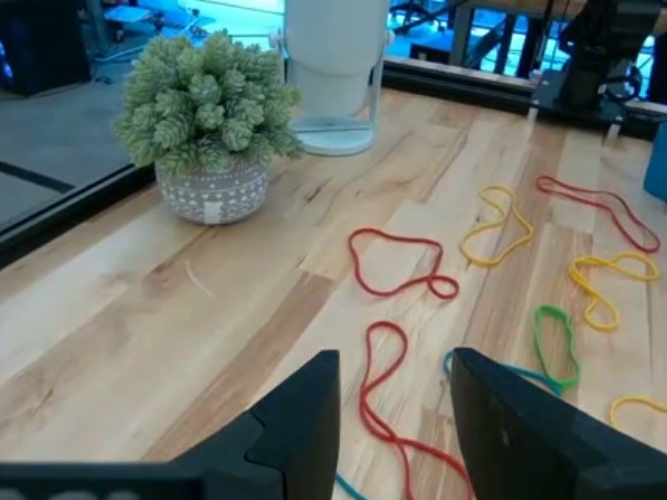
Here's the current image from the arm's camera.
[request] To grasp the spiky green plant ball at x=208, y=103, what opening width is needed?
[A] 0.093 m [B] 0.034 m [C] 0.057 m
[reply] [A]
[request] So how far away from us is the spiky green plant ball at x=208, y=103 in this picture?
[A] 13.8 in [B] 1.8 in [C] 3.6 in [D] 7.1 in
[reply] [A]
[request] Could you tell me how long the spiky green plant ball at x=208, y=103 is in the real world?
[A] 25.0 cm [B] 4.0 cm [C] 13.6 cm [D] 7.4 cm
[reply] [C]
